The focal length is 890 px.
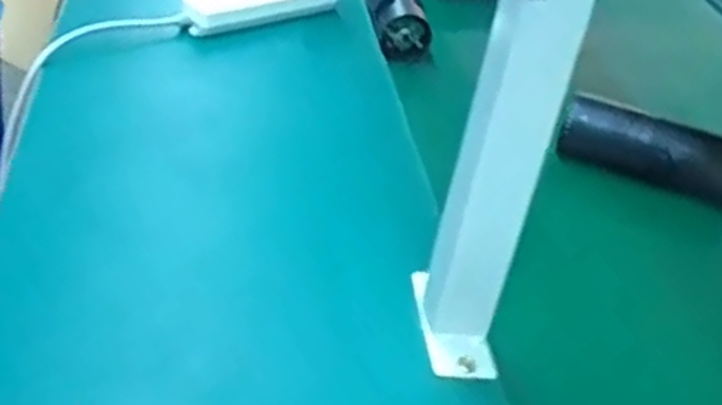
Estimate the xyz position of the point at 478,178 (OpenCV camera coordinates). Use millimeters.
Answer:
(68, -15, 536)

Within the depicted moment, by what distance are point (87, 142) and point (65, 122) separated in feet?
0.10

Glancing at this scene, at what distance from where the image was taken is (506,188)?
54.4cm

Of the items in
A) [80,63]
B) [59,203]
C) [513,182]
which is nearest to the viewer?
[513,182]

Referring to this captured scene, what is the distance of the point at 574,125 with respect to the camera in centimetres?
81.3

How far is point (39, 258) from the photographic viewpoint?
722mm

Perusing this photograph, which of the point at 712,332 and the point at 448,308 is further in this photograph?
the point at 712,332

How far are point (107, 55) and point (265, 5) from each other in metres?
0.21

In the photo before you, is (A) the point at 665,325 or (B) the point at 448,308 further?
(A) the point at 665,325

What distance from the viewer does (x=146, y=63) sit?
82.7 centimetres

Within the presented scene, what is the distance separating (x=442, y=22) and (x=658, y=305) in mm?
502

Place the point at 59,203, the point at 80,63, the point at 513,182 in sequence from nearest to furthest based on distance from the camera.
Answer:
the point at 513,182
the point at 59,203
the point at 80,63

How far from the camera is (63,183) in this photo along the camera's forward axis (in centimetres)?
73.6

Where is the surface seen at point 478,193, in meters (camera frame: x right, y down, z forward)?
(0.069, -0.005, 0.544)

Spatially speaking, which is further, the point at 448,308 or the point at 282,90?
the point at 282,90

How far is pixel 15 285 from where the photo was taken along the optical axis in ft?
2.33

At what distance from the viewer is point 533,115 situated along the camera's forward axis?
1.684 feet

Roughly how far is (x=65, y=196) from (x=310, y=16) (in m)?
0.38

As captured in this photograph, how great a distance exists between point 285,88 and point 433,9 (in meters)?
0.38

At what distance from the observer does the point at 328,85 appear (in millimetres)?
871

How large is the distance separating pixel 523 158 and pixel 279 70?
40.8cm

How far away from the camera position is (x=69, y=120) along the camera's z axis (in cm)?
76.3

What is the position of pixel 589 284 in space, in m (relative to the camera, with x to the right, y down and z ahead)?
(0.201, 0.071, 0.817)
